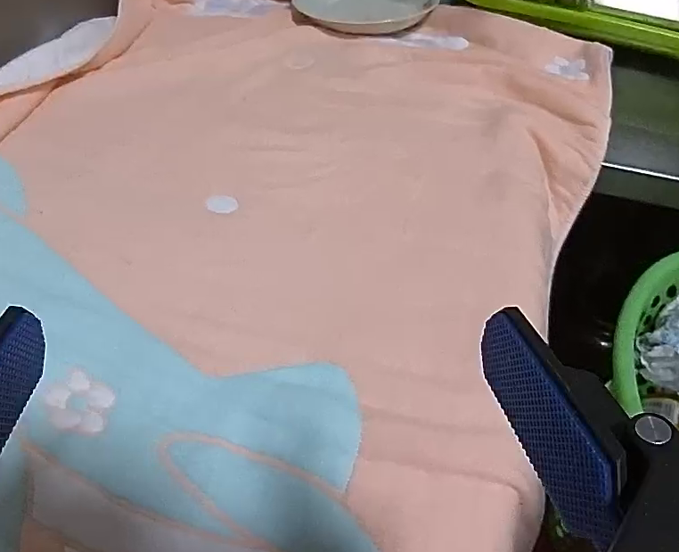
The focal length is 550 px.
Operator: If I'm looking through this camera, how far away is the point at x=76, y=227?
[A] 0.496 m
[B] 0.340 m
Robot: B
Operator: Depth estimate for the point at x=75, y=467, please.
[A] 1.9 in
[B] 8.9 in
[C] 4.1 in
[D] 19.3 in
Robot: B
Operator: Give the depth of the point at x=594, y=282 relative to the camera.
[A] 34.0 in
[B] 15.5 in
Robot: A
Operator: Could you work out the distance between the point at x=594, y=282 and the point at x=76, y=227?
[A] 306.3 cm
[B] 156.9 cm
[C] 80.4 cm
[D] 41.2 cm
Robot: C
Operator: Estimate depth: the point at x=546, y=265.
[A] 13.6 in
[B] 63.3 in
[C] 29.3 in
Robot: A
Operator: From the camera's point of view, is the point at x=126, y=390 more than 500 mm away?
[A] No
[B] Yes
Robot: A
